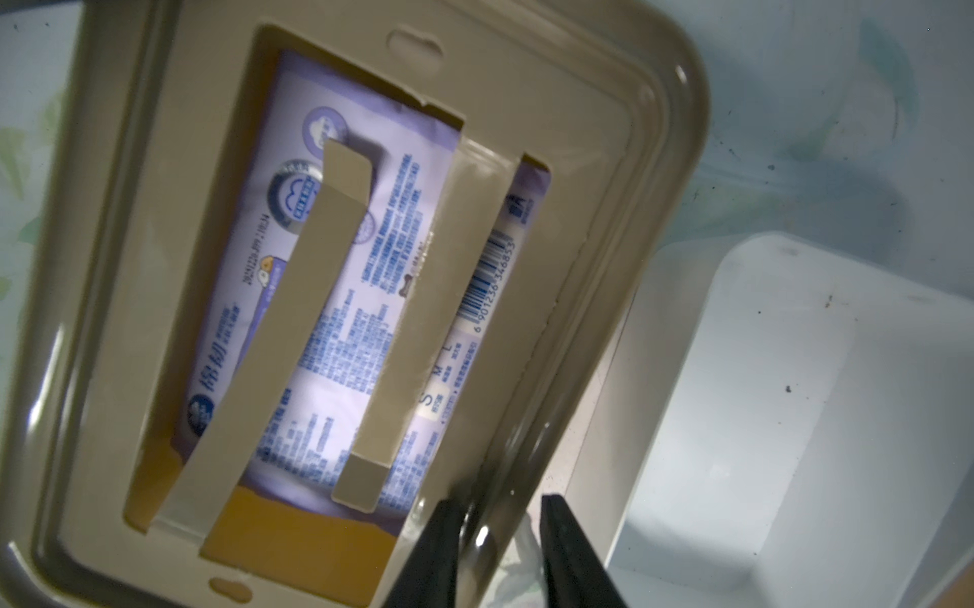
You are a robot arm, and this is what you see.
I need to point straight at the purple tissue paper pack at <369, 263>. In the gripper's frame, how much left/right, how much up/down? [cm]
3.6 cm to the left, 5.6 cm up.

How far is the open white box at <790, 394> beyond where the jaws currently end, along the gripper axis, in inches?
~3.6 in.

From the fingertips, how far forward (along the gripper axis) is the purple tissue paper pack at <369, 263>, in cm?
~3.0 cm.

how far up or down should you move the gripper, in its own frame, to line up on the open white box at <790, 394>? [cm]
3.6 cm down.

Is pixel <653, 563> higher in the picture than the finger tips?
No.

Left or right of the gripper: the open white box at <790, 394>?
Right.

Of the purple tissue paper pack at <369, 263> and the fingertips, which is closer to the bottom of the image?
The fingertips.

